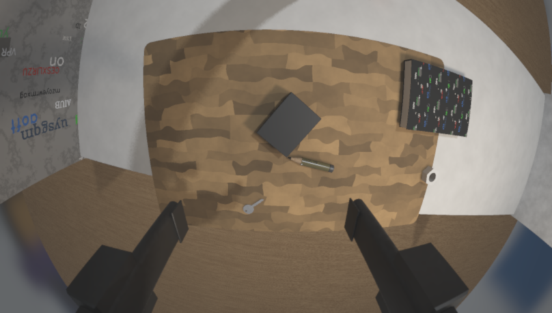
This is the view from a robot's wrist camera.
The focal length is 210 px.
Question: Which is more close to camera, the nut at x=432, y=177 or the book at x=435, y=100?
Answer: book

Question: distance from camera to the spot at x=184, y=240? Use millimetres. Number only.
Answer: 1633

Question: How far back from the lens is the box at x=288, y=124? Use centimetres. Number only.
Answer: 34.9

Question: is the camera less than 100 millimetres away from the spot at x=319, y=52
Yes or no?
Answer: no

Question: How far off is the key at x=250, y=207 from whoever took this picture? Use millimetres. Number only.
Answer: 433

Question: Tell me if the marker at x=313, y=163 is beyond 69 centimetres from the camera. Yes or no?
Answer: no

